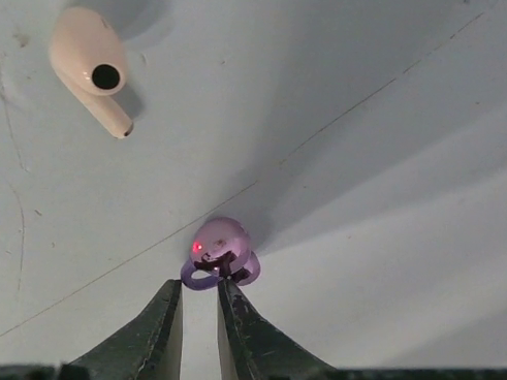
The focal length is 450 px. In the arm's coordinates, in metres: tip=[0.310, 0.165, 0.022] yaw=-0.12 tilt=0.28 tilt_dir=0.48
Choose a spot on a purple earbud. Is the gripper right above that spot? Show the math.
Purple earbud: pixel (223, 256)
Going straight down, the gripper lands at: (197, 279)
Offset right in the picture ≈ 0.009 m
Offset up in the picture ≈ 0.011 m
Picture right, in the arm's axes = (cos(yaw), sin(yaw)) = (cos(-0.12), sin(-0.12)) = (0.993, -0.120)
Picture up, in the arm's axes = (-sin(yaw), cos(yaw)) = (0.120, 0.993)
Move = offset right × picture right + offset up × picture up = 0.009 × (0.993, -0.120) + 0.011 × (0.120, 0.993) = (0.010, 0.010) m
Target = tip + move = (0.310, 0.165) + (0.010, 0.010) = (0.320, 0.175) m
Length of the move = √(0.010² + 0.010²) = 0.014 m
Lined up (within 0.02 m)? 0.014 < 0.02, so yes
